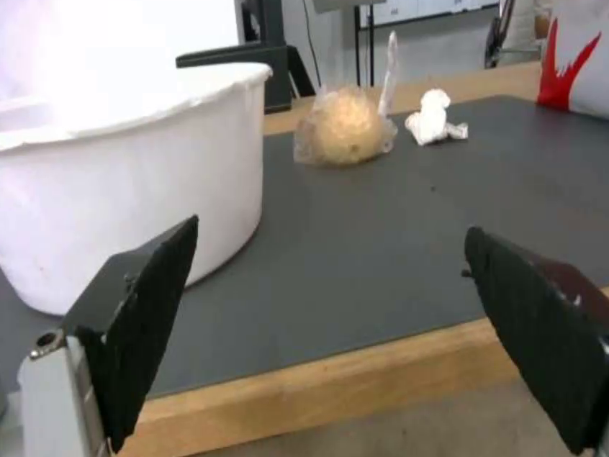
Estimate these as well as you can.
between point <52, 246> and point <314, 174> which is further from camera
Point <314, 174> is the more distant one.
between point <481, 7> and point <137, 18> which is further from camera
Point <481, 7> is the more distant one.
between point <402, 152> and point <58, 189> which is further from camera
Point <402, 152> is the more distant one.
